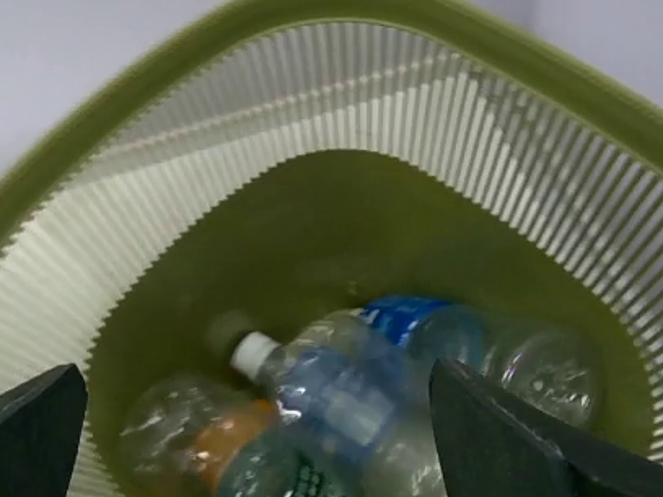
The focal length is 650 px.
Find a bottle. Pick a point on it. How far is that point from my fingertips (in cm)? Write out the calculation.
Where the fingertips would meet: pixel (255, 375), depth ≈ 14.9 cm
Bottle: pixel (541, 360), depth ≈ 31.6 cm
Ahead = object depth − fingertip depth = 31.6 − 14.9 = 16.7 cm
Right of the fingertips ≈ 13.5 cm
Down from the fingertips ≈ 1.5 cm
Straight-line distance = √(ahead² + right² + down²) = √(16.7² + 13.5² + 1.5²) = 21.5 cm
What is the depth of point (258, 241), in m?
0.36
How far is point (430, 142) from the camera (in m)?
0.31
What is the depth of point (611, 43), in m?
0.48
